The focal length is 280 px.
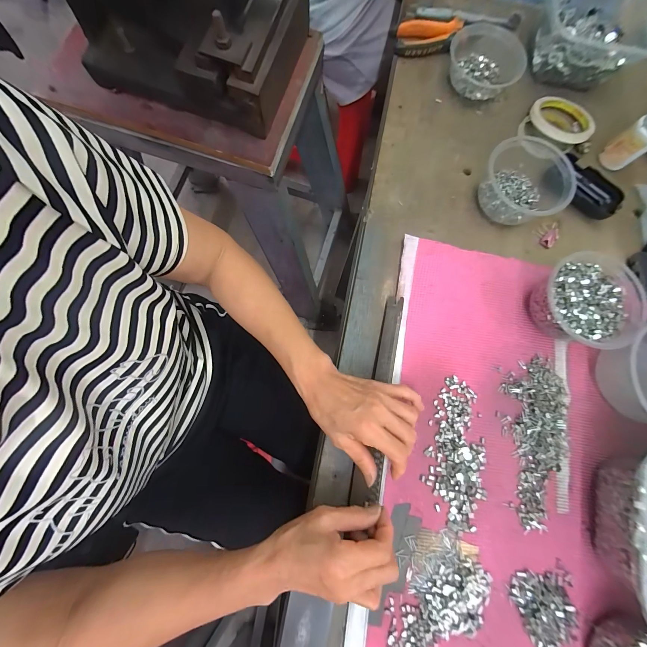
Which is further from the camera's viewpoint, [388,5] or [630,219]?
[388,5]

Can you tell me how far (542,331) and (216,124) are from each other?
578 millimetres

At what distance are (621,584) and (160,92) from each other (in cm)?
88.9

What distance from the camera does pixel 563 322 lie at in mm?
334

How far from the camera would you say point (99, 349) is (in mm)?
209

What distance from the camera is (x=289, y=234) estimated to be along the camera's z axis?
64.3cm

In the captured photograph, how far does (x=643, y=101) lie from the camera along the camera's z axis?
0.525m

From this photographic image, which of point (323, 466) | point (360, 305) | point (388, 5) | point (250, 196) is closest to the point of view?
point (323, 466)

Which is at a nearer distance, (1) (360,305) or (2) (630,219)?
(1) (360,305)

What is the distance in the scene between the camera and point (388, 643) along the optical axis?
299 millimetres

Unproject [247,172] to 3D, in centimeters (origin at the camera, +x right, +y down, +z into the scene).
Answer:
(-13.0, -26.0, 48.8)

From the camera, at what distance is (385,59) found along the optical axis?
0.707m

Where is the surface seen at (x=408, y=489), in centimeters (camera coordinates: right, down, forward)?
(10.1, 19.6, 33.5)

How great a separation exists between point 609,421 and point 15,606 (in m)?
0.650

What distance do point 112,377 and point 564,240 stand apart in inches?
23.24

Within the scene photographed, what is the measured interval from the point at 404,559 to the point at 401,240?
39.5 centimetres

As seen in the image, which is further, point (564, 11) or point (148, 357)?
point (564, 11)

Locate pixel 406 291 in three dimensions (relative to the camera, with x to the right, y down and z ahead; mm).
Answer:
(113, -43, 386)

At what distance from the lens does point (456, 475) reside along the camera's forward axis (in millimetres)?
336

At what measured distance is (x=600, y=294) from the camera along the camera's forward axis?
35.3 centimetres

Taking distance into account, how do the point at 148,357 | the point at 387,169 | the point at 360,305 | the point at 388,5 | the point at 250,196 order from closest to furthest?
the point at 148,357, the point at 360,305, the point at 387,169, the point at 250,196, the point at 388,5

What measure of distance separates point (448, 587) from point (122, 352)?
0.408 meters

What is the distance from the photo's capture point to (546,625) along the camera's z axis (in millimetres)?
304
